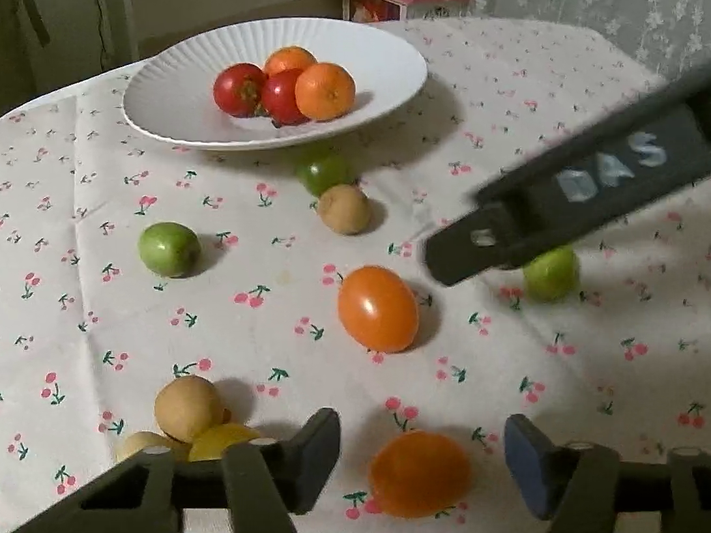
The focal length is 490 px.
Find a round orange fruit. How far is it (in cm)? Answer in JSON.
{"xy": [421, 483], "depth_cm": 15.4}
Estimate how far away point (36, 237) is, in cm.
22.9
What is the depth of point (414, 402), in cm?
19.5
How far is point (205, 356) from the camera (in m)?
0.197
